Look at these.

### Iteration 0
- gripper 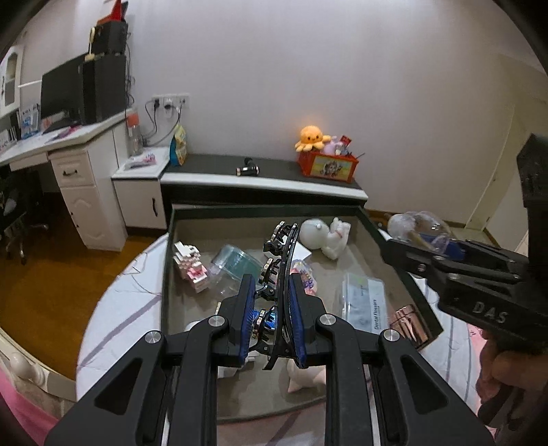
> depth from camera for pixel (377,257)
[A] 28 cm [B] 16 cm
[A]
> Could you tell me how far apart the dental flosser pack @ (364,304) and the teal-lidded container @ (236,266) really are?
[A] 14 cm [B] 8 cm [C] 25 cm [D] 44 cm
[A]

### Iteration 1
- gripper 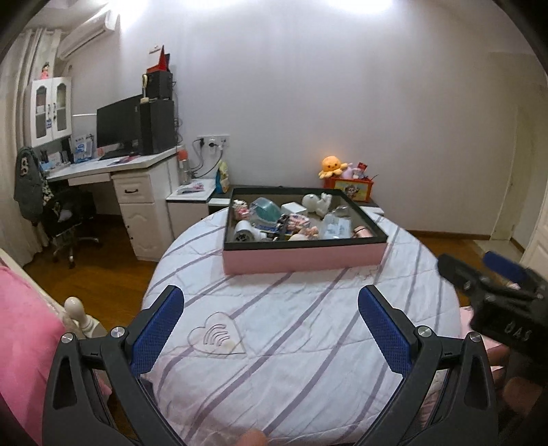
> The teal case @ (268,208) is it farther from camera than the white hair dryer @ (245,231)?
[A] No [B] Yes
[B]
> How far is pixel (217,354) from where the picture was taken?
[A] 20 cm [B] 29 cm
[A]
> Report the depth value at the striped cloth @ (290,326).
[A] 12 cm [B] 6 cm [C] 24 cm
[C]
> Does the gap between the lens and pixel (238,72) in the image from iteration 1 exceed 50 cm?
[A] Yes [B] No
[A]
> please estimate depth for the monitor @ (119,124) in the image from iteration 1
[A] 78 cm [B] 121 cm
[B]
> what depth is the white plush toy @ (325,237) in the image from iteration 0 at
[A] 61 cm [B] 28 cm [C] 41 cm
[B]
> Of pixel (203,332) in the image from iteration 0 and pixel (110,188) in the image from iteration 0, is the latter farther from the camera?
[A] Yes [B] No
[A]
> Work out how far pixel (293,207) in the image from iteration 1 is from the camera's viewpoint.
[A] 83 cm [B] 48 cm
[B]
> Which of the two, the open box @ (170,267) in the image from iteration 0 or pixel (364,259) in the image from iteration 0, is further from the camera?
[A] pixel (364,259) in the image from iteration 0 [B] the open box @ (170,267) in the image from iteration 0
[A]
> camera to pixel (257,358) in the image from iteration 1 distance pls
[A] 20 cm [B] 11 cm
[A]
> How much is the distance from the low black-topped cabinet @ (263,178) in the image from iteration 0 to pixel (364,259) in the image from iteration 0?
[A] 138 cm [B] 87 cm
[B]
